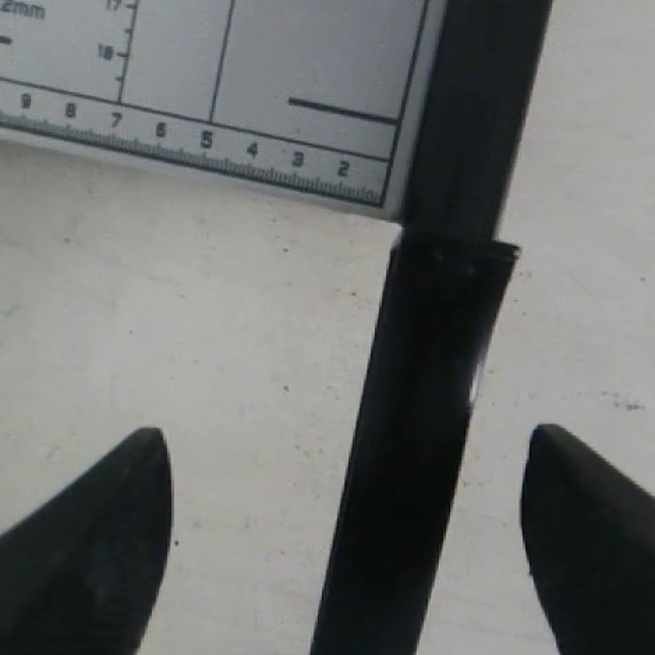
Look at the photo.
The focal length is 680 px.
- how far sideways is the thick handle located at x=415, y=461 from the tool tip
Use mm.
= right 11
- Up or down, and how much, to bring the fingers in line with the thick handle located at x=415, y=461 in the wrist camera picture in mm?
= up 6
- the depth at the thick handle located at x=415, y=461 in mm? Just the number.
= 112
